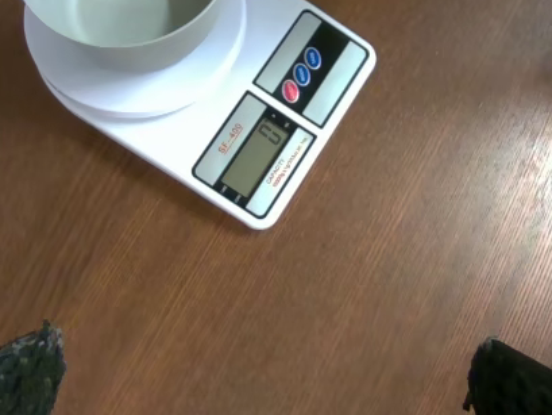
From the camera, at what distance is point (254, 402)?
27.3cm

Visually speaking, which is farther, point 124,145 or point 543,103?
point 543,103

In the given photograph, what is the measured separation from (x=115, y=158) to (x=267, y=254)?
0.407 ft

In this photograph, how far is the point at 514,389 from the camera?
0.273ft

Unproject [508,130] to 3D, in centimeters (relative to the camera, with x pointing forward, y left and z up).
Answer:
(31.3, -16.7, 5.5)

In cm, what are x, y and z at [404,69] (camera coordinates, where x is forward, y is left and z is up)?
(32.0, -9.4, 10.1)

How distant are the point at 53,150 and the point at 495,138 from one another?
0.312m

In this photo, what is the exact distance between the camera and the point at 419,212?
11.80 inches

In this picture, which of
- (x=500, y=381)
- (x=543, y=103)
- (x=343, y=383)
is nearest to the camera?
(x=500, y=381)

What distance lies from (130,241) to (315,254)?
0.403ft

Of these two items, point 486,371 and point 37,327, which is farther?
point 37,327

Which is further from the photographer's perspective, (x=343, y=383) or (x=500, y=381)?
(x=343, y=383)

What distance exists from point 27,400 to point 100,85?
0.743 feet

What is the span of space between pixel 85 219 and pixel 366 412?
220 mm

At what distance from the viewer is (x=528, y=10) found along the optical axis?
1.094 feet

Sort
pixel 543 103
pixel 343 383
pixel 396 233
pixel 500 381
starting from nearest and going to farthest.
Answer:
pixel 500 381 < pixel 343 383 < pixel 396 233 < pixel 543 103

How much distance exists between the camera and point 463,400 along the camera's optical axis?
27.7 centimetres

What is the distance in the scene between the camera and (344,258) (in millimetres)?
292

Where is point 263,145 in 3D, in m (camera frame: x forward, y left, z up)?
(0.287, 0.008, 0.041)

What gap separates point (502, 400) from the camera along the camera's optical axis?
0.088 m

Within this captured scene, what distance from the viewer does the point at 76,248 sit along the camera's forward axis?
0.946 ft

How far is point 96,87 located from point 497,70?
0.281 meters

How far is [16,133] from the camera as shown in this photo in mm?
303
